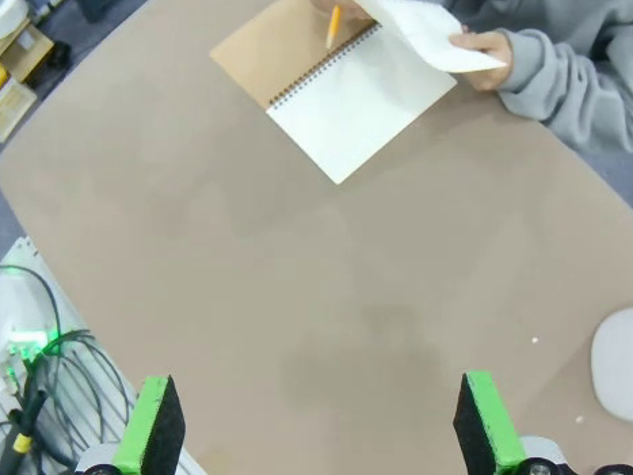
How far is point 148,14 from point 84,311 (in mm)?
464

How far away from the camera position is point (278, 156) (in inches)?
24.04

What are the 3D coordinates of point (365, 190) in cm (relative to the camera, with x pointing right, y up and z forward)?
(5.7, 5.6, 58.4)

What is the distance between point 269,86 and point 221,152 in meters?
0.11

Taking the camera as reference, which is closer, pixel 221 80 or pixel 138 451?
pixel 138 451

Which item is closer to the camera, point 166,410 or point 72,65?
point 166,410

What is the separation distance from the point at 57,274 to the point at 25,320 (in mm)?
154

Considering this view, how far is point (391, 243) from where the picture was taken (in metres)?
0.56

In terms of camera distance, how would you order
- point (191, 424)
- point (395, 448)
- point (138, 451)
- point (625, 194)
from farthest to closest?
point (625, 194)
point (191, 424)
point (395, 448)
point (138, 451)

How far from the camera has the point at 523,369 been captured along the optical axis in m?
0.51

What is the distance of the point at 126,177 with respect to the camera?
0.64 meters

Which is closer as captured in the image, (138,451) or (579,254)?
(138,451)

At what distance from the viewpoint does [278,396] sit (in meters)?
0.54

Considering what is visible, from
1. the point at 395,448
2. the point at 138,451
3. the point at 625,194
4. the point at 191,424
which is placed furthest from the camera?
the point at 625,194

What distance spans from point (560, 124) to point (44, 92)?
1986mm

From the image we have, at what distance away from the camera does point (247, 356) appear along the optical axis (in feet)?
1.83

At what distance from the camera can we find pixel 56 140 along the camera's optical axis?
676 mm

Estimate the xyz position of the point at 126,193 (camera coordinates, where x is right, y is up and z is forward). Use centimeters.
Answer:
(-25.6, 6.1, 63.3)

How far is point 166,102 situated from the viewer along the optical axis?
658mm

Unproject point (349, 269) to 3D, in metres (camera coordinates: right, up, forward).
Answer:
(0.037, -0.036, 0.564)

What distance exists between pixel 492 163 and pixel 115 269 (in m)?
0.49

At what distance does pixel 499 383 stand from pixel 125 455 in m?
0.49

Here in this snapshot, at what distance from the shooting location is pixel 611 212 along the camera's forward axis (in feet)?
1.75
